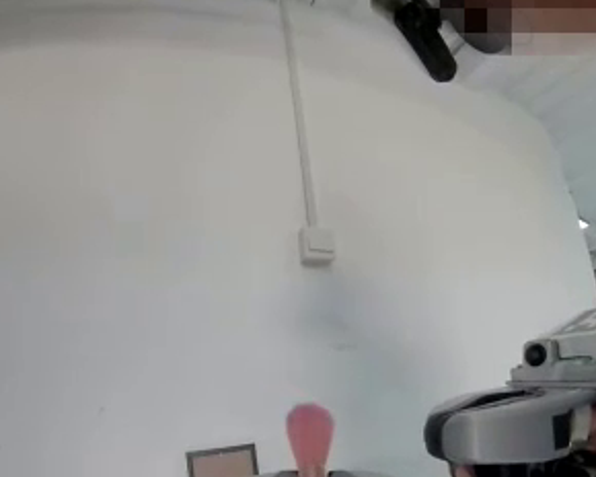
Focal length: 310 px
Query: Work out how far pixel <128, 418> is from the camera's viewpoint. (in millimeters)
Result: 537mm
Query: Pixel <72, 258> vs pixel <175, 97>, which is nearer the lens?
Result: pixel <72, 258>
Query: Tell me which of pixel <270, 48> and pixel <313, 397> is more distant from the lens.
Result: pixel <270, 48>
